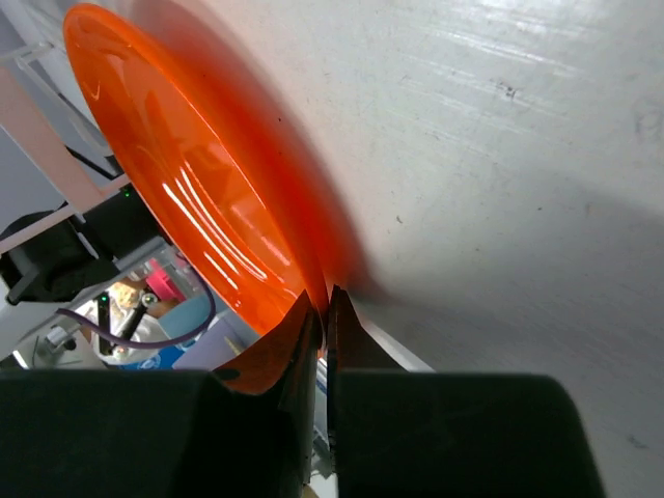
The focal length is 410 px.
Input: Where along the depth axis is the point at (450, 344), counting from the camera?
Output: about 10.7 centimetres
Input: Say which is more distant from the camera: the point at (504, 253) or the point at (175, 45).
Output: the point at (175, 45)
Input: What's the distance to the point at (344, 310) from the camera position?
Output: about 11.6 centimetres
Input: Can you tell how far the point at (264, 250) is from the camera?
Output: about 17.7 centimetres
Input: the depth at the point at (513, 276)?
Output: about 7.2 centimetres
Input: If you stretched a string from the point at (504, 253) straight to the point at (175, 45), how long would it be?
Output: about 11.4 centimetres
